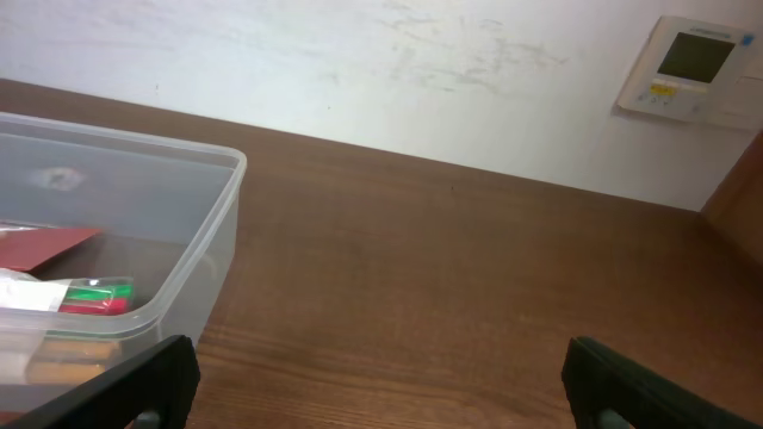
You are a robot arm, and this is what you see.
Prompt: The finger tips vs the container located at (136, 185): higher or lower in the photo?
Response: In the photo, the finger tips appear lower than the container located at (136, 185).

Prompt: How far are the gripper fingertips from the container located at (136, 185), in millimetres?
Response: That's about 312 millimetres.

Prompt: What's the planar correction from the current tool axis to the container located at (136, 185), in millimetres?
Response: It's 205 millimetres left and 42 millimetres down.

